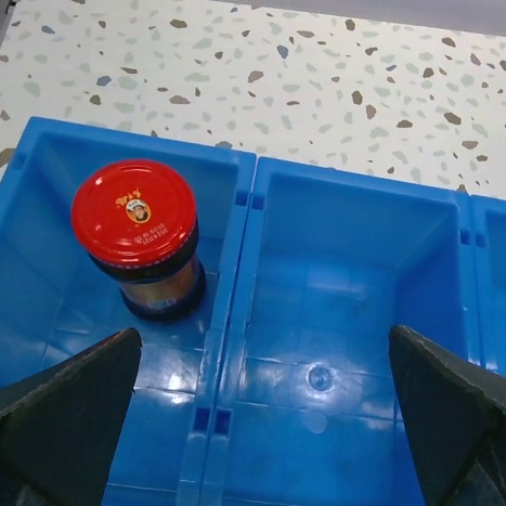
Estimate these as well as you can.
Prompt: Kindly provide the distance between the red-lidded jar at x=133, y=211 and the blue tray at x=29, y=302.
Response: 120 millimetres

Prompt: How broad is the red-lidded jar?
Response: 60 millimetres

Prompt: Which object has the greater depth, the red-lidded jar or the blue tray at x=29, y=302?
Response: The blue tray

